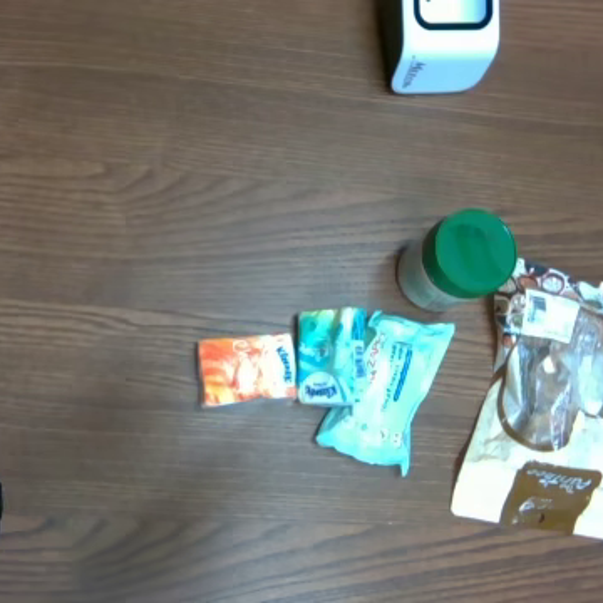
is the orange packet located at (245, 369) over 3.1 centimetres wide Yes
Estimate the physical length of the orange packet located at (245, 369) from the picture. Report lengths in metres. 0.072 metres
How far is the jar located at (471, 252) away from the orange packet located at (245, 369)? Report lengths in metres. 0.191 metres
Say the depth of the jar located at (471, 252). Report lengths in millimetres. 403 millimetres
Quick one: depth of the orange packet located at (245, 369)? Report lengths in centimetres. 41.6 centimetres
